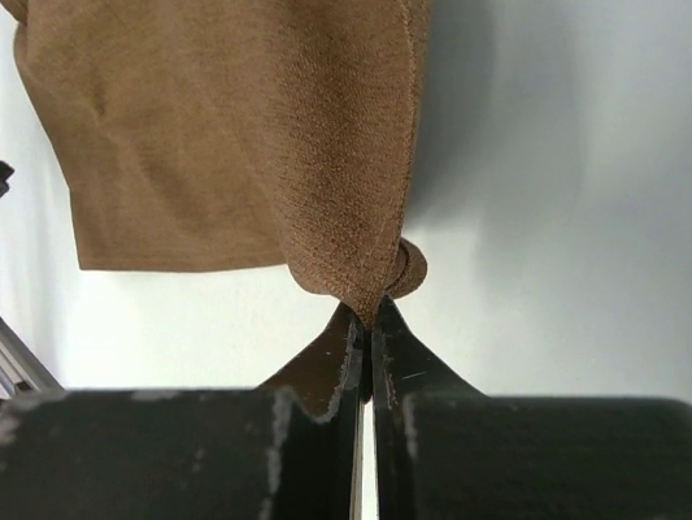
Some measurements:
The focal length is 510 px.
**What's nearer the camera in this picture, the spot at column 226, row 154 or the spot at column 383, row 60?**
The spot at column 383, row 60

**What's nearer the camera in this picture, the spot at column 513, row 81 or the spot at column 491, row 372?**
The spot at column 513, row 81

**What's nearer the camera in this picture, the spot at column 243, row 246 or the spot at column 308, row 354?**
The spot at column 308, row 354

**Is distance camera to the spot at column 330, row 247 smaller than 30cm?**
Yes

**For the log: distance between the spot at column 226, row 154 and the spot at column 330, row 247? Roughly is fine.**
Approximately 15cm

